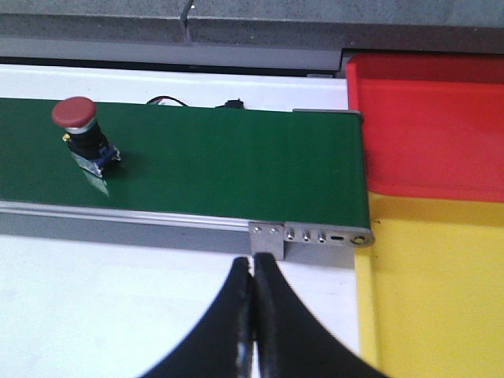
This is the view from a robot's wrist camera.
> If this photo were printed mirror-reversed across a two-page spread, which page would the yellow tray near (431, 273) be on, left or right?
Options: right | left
left
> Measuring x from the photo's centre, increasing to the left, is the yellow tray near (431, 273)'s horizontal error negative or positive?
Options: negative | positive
negative
